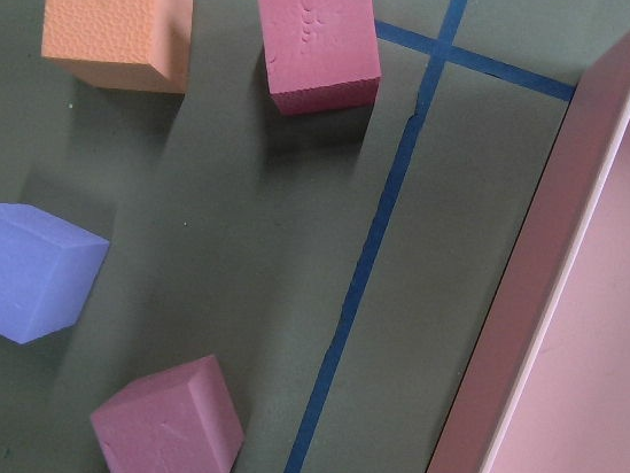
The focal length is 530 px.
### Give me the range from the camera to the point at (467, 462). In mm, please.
263 millimeters

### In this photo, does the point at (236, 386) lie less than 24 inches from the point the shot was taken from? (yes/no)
yes

